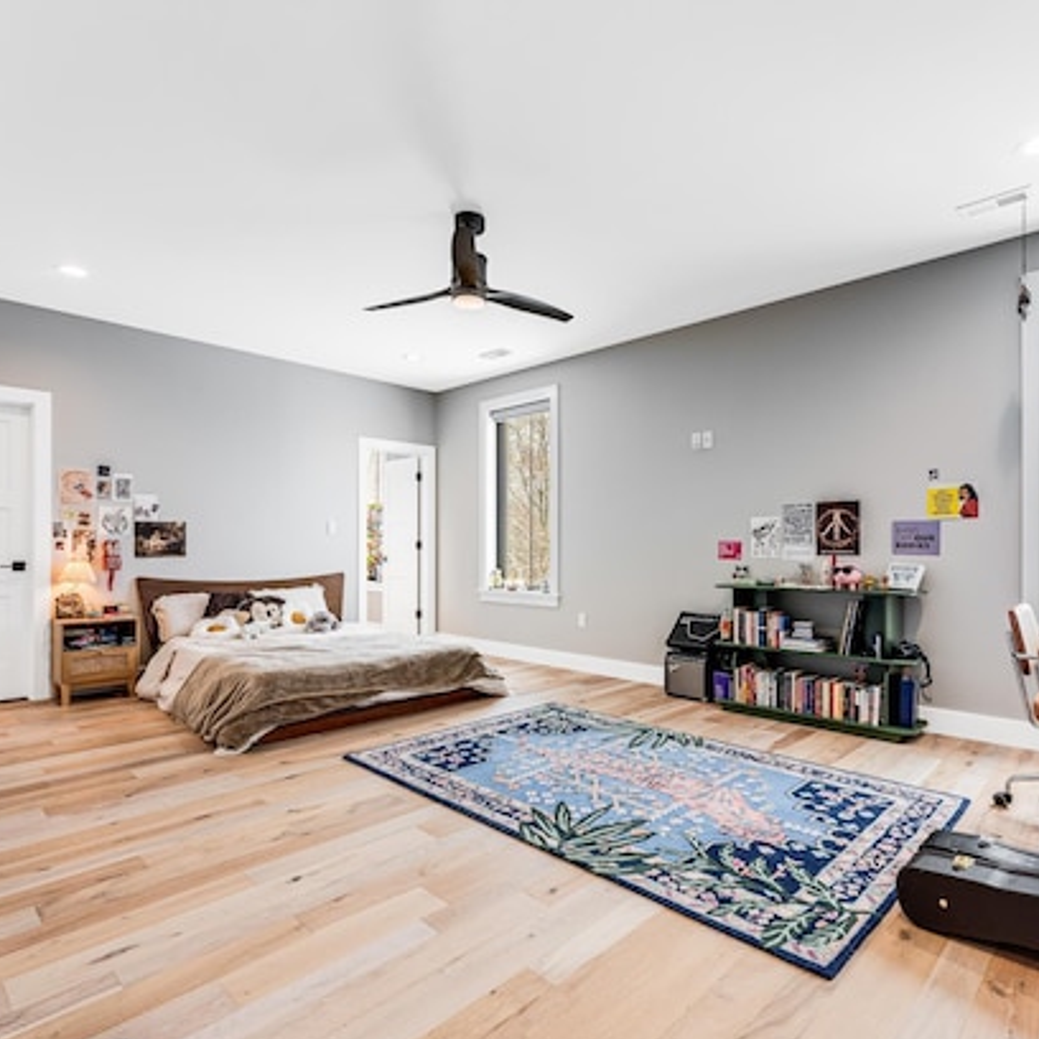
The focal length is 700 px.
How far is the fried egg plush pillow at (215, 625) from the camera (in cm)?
498.0
